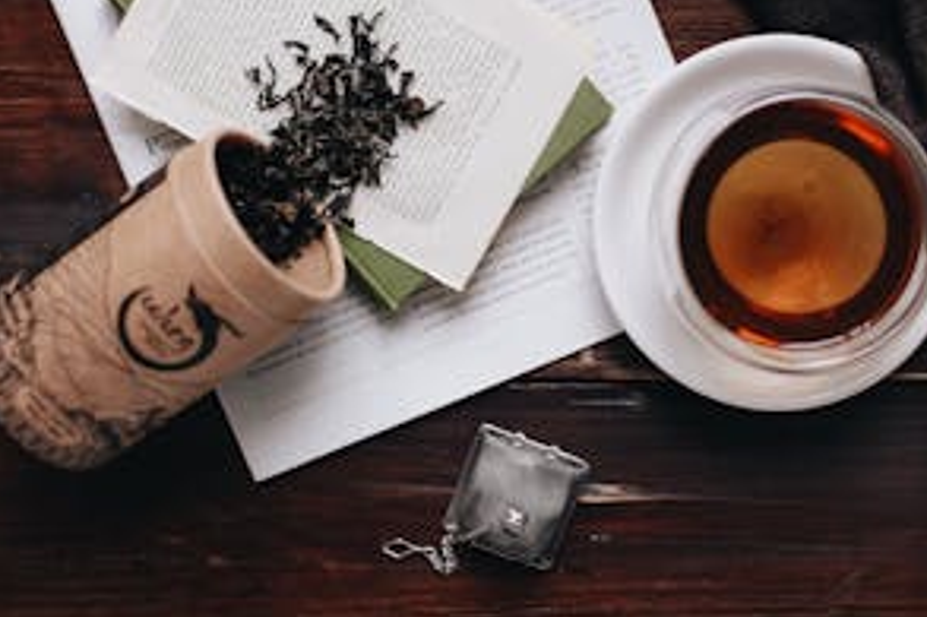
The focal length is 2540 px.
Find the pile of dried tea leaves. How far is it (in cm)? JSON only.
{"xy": [321, 137], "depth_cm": 100.0}
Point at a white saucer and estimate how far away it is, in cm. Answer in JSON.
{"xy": [637, 235], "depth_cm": 99.0}
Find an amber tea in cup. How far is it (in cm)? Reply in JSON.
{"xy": [802, 223], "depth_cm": 97.1}
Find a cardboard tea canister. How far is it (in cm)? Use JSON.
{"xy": [140, 317], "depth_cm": 91.4}
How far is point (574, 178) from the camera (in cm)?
101.5
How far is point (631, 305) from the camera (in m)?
0.989
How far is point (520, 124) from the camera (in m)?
1.009
